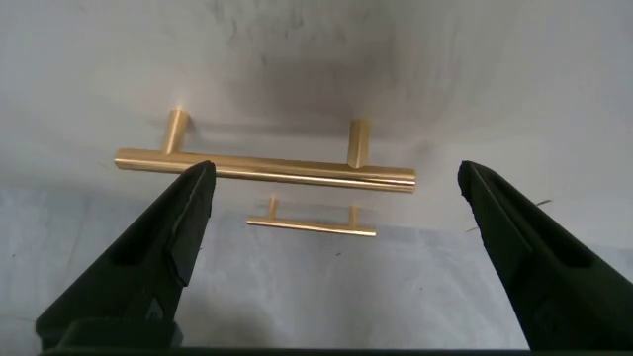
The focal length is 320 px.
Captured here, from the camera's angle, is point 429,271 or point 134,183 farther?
point 429,271

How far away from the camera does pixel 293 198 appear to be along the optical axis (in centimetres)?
34.8

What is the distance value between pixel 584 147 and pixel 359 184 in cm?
13.4

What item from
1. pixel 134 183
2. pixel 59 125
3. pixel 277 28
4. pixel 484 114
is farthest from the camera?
pixel 134 183

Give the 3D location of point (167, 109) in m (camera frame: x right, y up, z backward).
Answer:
(-0.083, 0.037, -0.181)

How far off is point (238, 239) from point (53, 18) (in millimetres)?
472

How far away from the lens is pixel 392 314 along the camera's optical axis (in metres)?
0.500

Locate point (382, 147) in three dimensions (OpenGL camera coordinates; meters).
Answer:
(0.041, 0.017, -0.201)

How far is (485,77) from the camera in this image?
0.431 ft

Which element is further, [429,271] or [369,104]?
[429,271]

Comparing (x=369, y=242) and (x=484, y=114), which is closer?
(x=484, y=114)

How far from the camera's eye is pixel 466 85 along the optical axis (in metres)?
0.137

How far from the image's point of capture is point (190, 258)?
0.323 feet

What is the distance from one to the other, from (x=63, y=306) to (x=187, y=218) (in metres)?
0.037

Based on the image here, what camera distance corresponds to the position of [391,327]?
494 millimetres

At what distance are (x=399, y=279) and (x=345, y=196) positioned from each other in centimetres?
26.4

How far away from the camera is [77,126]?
220 mm

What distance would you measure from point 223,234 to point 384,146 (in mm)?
434

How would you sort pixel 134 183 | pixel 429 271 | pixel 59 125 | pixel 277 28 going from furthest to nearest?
pixel 429 271 > pixel 134 183 > pixel 59 125 > pixel 277 28

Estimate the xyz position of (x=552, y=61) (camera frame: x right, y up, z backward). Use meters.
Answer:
(0.089, 0.042, -0.120)

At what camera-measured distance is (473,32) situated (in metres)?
0.109

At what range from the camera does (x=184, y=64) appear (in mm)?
140

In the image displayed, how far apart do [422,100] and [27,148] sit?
337 millimetres
